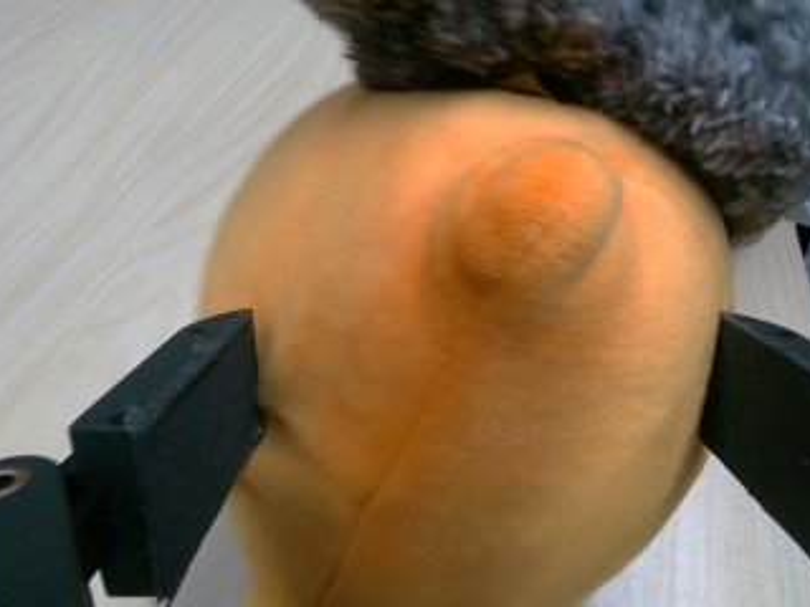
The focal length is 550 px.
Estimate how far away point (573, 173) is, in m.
0.070
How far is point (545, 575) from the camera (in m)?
0.082
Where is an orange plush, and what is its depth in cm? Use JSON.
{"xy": [469, 256], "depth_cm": 7.2}
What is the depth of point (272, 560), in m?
0.093
